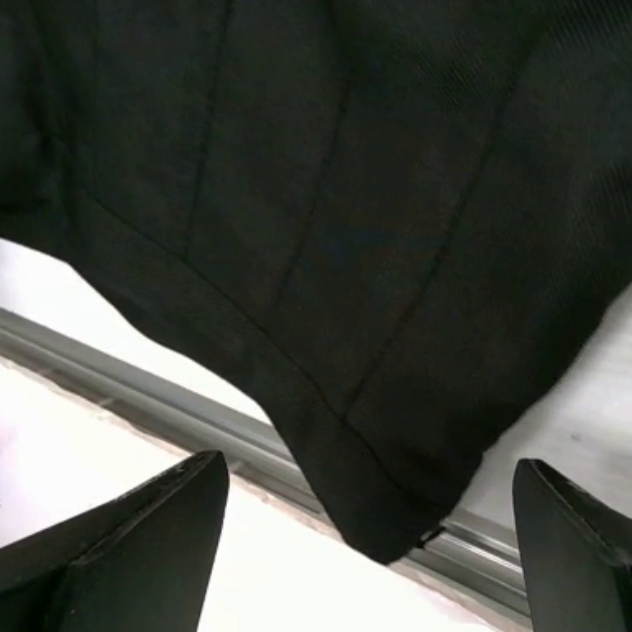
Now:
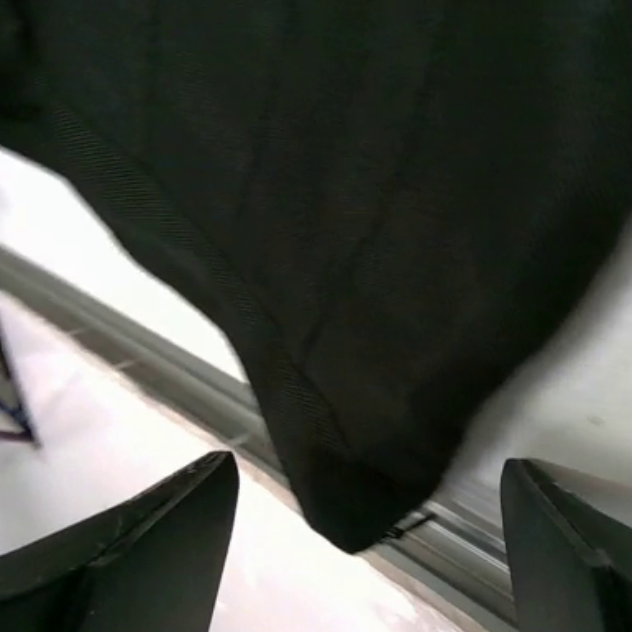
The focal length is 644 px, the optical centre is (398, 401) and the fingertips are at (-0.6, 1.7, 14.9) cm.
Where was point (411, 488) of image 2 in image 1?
[439, 505]
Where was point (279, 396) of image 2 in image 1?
[318, 442]
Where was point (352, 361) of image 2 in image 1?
[390, 411]
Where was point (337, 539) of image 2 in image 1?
[372, 553]
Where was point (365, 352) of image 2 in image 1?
[403, 403]
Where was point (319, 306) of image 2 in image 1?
[361, 369]
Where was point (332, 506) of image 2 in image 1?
[368, 526]
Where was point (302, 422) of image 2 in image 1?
[342, 463]
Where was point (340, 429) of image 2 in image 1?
[378, 464]
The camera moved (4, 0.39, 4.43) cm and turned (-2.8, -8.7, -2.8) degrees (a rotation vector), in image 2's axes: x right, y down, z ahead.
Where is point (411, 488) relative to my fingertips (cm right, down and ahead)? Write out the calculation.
In image 1: (439, 505)
Lens distortion: small
Without the rotation = (439, 505) rotated by (2.8, 8.7, 2.8) degrees = (534, 479)
Disparity in x = 534 − 411 = 123 px
Pixels from centre = 534 − 398 = 136 px
Depth = (focal length × move right − pixels from centre × move ahead) / disparity = (644 × 4 − 136 × 4.43) / 123 = (2576 − 602.48) / 123 = 1973.52 / 123 = 16.0 cm
Right of the camera = (x − centre x) × depth / focal length = (411 − 398) × 16.0 / 644 = 0.3 cm
Down from the camera = (y − centre y) × depth / focal length = (488 − 401) × 16.0 / 644 = 2.2 cm
Offset = (right, down, depth) − fingertips = (0.3, 2.2, 16.0) − (-0.6, 1.7, 14.9) = (0.9, 0.5, 1.1) cm
Between the fingers? maybe
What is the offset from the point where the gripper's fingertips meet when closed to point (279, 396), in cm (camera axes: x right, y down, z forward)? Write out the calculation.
In image 1: (318, 442)
Lens distortion: small
Without the rotation = (318, 442) rotated by (2.8, 8.7, 2.8) degrees = (415, 409)
Disparity in x = 415 − 279 = 136 px
Pixels from centre = 415 − 398 = 17 px
Depth = (focal length × move right − pixels from centre × move ahead) / disparity = (644 × 4 − 17 × 4.43) / 136 = (2576 − 75.31) / 136 = 2500.69 / 136 = 18.4 cm
Right of the camera = (x − centre x) × depth / focal length = (279 − 398) × 18.4 / 644 = -3.4 cm
Down from the camera = (y − centre y) × depth / focal length = (396 − 401) × 18.4 / 644 = -0.1 cm
Offset = (right, down, depth) − fingertips = (-3.4, -0.1, 18.4) − (-0.6, 1.7, 14.9) = (-2.8, -1.8, 3.5) cm
Between the fingers? no
